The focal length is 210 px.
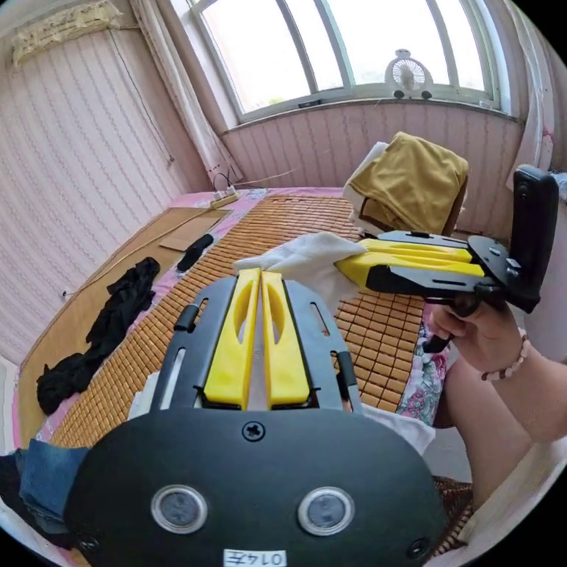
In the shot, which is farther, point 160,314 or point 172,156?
point 172,156

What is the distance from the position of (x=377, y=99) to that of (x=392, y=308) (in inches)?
52.35

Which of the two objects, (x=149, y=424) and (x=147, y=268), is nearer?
(x=149, y=424)

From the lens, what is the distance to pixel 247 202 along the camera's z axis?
4.158 feet

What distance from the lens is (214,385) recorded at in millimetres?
63

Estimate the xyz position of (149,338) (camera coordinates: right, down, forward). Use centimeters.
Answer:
(-54.1, 23.4, 72.1)

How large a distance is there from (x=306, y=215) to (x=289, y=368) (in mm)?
976

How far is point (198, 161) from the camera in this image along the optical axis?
188.7cm

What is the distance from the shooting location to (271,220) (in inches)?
40.55

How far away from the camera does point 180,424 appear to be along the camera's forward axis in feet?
0.150

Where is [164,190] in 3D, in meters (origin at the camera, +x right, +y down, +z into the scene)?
(-1.173, -0.917, 1.701)

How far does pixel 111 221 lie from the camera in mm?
1366

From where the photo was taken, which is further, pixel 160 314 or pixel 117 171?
pixel 117 171

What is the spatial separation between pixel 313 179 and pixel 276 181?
391 mm

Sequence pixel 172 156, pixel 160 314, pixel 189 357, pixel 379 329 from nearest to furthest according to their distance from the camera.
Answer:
pixel 189 357 < pixel 379 329 < pixel 160 314 < pixel 172 156

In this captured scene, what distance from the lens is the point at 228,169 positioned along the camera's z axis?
1891 millimetres

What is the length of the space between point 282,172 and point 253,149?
1.212 ft

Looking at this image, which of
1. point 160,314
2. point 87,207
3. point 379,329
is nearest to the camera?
point 379,329

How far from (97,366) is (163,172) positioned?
1.815 meters

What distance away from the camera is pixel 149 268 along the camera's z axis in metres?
1.018

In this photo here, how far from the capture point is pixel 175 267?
0.998 meters

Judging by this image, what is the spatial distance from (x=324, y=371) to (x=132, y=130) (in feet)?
7.465

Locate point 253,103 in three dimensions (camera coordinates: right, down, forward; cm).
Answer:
(-24.9, -171.6, 151.0)
